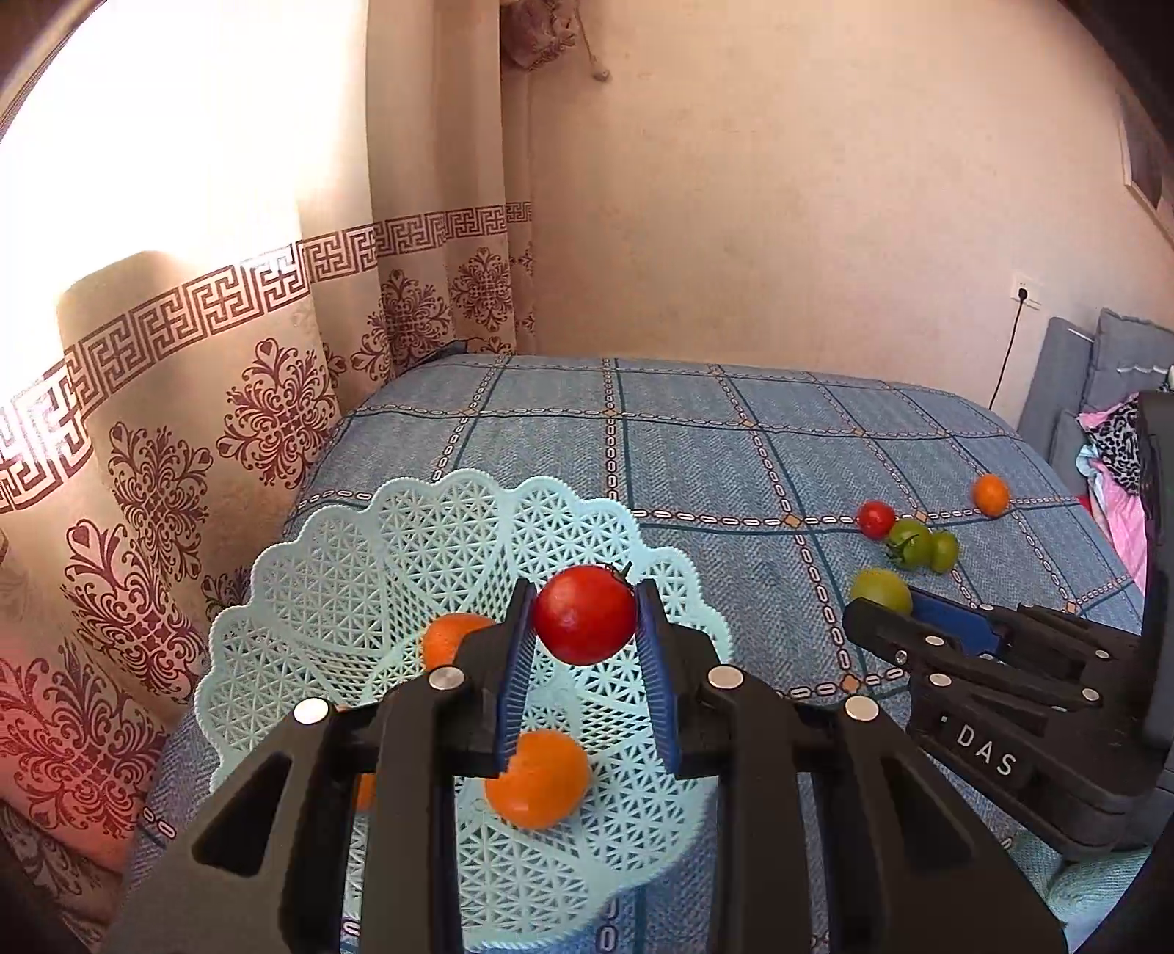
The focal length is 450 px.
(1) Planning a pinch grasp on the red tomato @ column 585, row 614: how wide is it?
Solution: About 0.026 m
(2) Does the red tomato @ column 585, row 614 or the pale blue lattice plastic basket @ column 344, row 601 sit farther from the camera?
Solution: The pale blue lattice plastic basket
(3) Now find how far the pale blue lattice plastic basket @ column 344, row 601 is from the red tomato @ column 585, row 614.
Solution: About 0.158 m
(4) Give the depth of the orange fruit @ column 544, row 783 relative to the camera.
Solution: About 0.131 m
